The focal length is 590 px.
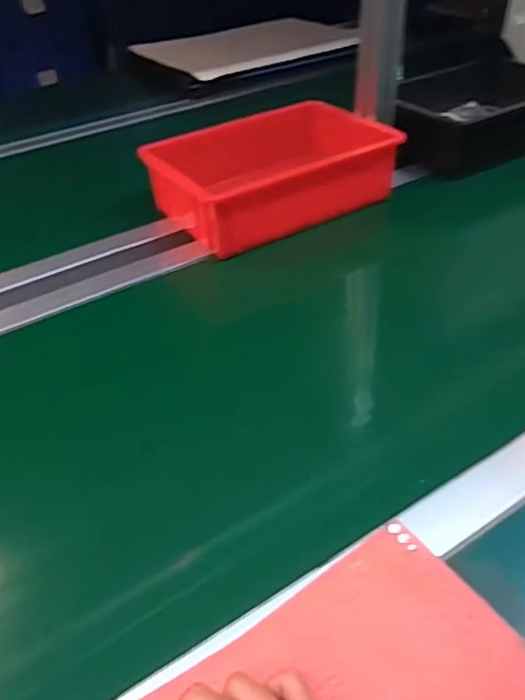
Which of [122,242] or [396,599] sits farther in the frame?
[122,242]

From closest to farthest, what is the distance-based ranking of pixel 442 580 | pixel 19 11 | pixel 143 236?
pixel 442 580
pixel 143 236
pixel 19 11

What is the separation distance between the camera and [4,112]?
2.230m

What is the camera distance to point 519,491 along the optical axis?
0.431m

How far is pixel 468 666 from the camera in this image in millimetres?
328

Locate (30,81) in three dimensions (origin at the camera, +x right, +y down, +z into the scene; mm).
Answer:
(-871, -1011, 2192)

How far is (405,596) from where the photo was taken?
0.357 meters

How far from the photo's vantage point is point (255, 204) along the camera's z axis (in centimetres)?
68.9

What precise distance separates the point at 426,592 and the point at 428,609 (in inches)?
0.42

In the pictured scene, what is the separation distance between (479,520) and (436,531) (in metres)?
0.032

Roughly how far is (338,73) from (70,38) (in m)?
1.563

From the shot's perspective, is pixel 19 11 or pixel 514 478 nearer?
pixel 514 478

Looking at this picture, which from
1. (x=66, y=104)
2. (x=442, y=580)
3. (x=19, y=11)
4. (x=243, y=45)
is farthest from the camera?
(x=66, y=104)

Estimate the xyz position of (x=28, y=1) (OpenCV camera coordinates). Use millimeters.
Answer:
(-842, -1256, 2098)

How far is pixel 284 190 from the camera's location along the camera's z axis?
2.283 ft

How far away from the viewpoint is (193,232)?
0.741 m

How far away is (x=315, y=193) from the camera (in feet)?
2.386

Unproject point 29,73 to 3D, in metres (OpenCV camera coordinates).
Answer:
(-0.870, -1.033, 2.175)

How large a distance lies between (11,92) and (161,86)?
579 mm

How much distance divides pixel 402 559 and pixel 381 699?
0.276 feet

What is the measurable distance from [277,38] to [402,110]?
2.788 ft

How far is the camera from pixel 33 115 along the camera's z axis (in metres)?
2.269

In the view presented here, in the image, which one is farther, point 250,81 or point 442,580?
point 250,81
